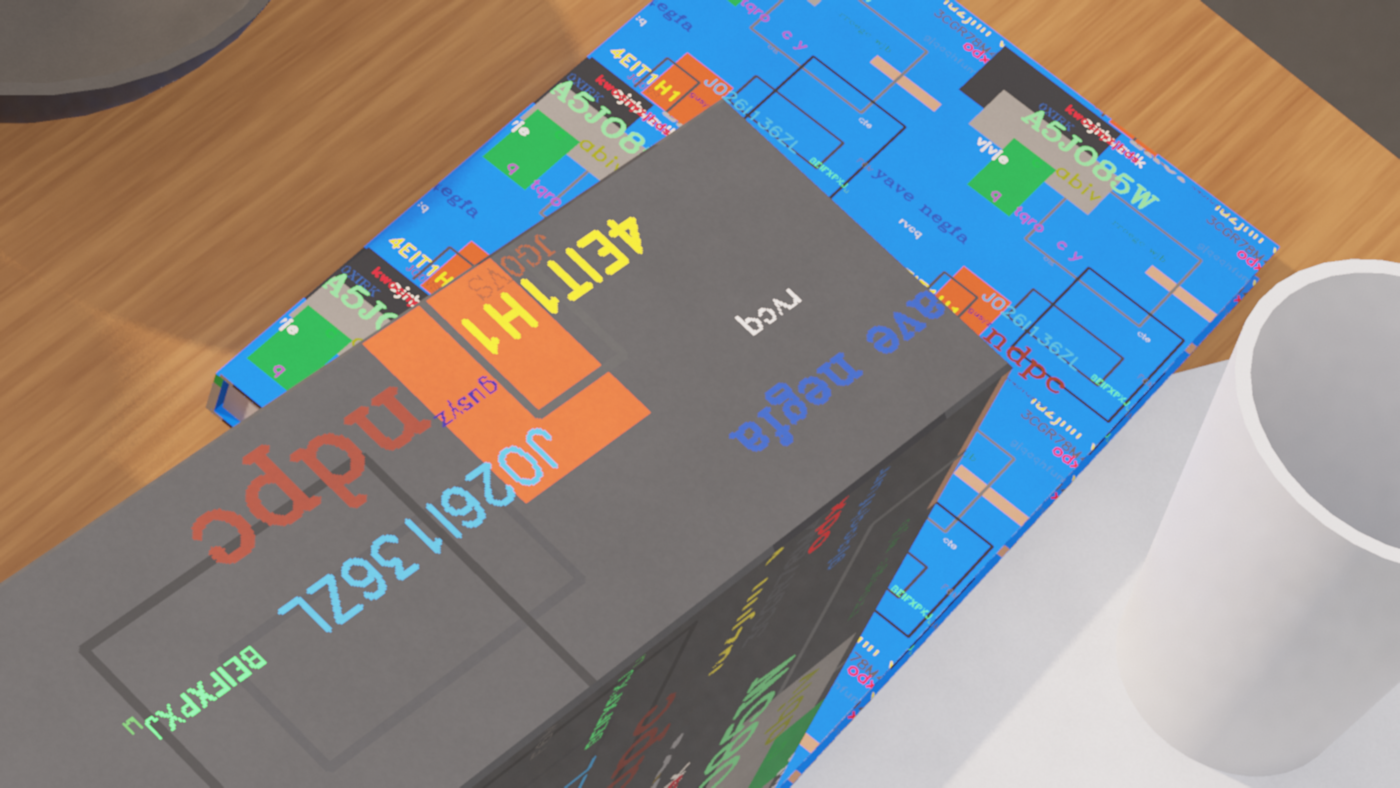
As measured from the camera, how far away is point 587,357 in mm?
578

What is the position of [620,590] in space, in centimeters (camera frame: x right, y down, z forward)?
(-1.1, 2.6, 55.6)

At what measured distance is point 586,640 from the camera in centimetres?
55.0

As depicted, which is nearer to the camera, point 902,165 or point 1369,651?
point 1369,651

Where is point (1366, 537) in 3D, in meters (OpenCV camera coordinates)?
(0.120, 0.026, 0.749)

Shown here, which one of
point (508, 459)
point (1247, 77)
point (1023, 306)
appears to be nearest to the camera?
point (508, 459)

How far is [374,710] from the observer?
1.757 ft

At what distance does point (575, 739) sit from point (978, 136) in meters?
0.355

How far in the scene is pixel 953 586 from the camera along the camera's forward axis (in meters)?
0.820

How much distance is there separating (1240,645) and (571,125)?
181mm

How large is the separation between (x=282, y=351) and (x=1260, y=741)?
0.206 meters

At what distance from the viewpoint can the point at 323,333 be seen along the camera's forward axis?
0.814m

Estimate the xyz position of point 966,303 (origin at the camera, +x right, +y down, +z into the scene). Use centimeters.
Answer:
(5.5, -1.9, 86.3)

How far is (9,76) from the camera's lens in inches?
33.10

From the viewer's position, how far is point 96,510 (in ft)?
2.600

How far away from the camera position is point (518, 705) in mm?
542

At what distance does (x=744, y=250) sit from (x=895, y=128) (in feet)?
0.963

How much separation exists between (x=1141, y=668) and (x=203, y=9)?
0.232 meters

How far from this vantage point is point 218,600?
539 mm

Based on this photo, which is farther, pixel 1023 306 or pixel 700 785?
pixel 1023 306

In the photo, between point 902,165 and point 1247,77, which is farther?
point 1247,77

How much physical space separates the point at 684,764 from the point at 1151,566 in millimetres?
211

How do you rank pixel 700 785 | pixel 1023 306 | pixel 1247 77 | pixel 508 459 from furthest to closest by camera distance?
1. pixel 1247 77
2. pixel 1023 306
3. pixel 700 785
4. pixel 508 459
